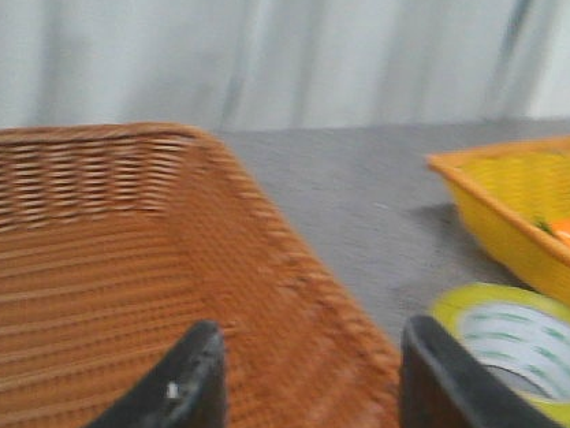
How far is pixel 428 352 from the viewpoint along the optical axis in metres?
0.098

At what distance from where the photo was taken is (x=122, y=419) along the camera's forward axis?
0.249 feet

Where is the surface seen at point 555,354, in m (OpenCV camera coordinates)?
(0.157, 0.082, 0.388)

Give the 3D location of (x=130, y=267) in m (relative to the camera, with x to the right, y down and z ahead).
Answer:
(-0.094, 0.032, 0.415)

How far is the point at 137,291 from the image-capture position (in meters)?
0.397

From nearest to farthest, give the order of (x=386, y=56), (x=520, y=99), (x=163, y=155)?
(x=163, y=155)
(x=386, y=56)
(x=520, y=99)

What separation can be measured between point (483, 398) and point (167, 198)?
401mm

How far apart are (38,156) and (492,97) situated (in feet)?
1.817

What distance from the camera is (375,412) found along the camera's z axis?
0.292 meters

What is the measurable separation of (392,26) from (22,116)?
0.357m

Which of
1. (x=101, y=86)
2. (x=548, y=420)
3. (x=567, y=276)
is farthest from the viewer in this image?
(x=101, y=86)

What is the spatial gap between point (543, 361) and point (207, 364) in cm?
34.8

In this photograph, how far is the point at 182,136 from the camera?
0.468 m

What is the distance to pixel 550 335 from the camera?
388mm

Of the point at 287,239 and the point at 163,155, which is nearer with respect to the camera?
the point at 287,239

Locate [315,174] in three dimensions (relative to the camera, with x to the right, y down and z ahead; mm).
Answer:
(27, -35, 600)

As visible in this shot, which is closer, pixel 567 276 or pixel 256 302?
pixel 256 302

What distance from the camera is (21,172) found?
0.430 meters

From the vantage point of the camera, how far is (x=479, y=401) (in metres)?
0.083

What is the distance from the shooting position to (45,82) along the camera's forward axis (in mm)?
562

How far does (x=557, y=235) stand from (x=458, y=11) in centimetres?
32.8

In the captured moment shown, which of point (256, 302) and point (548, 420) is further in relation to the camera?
point (256, 302)

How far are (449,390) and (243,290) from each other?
298 millimetres
